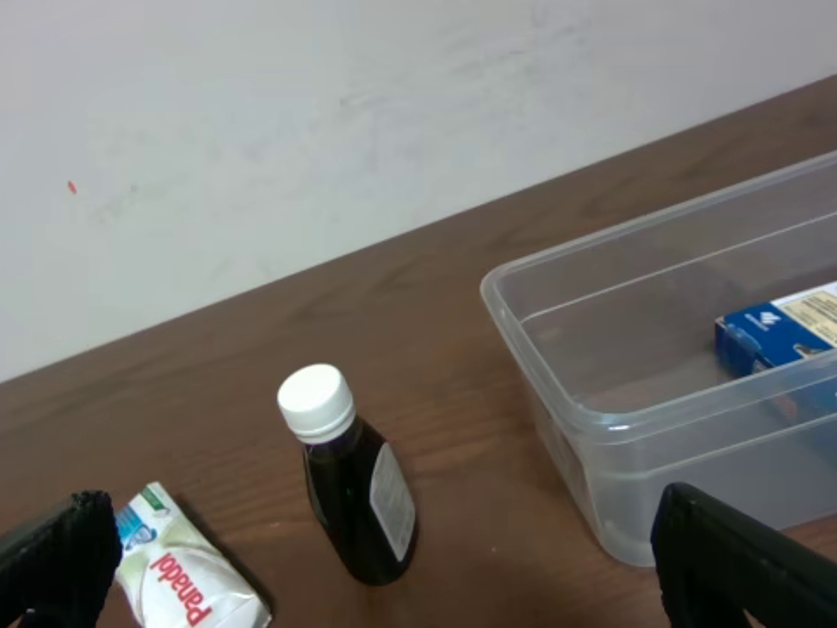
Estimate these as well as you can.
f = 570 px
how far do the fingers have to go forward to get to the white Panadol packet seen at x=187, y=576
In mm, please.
About 123 millimetres.

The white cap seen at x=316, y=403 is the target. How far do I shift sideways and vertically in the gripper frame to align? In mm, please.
Left 22 millimetres, down 64 millimetres.

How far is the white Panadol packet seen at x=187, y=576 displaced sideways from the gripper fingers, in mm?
Left 91 millimetres.

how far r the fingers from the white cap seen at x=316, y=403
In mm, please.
About 141 millimetres.

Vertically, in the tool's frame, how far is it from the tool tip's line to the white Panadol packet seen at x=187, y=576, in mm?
Down 167 millimetres.

